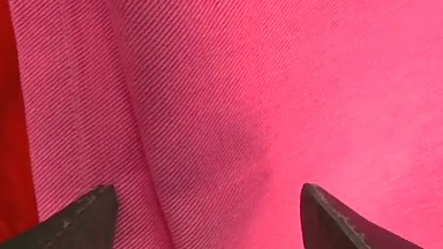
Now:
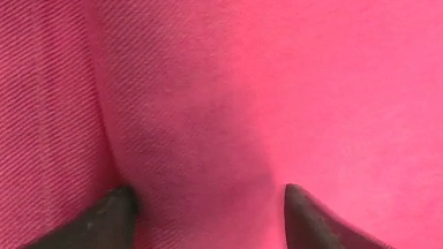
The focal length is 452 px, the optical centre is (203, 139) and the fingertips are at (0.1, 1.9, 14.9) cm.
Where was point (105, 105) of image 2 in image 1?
[131, 88]
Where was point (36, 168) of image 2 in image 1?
[74, 152]
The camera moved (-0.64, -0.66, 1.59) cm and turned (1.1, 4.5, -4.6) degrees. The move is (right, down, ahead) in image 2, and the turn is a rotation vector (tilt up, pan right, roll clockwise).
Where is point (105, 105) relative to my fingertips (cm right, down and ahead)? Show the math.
Same point in image 1: (131, 88)
Lens distortion: small
With the camera's turn undone = (131, 88) rotated by (-1.1, -4.5, 4.6) degrees = (98, 89)
Shift in y = 89 - 105 = -16 px
Pixels from centre = 89 - 139 = -50 px
Depth = (focal length * move down - pixels from centre * move ahead) / shift = (452 * (-0.66) - (-50) * 1.59) / (-16) = (-298.32 - (-79.5)) / (-16) = -218.82 / (-16) = 13.7 cm
Right of the camera = (x - centre x) * depth / focal length = (105 - 203) * 13.7 / 452 = -3.0 cm
Down from the camera = (y - centre y) * depth / focal length = (105 - 139) * 13.7 / 452 = -1.0 cm
From the fingertips = (right, down, depth) - fingertips = (-3.0, -1.0, 13.7) - (0.1, 1.9, 14.9) = (-3.1, -2.9, -1.2) cm
If I closed now, would that point be between the fingertips? no
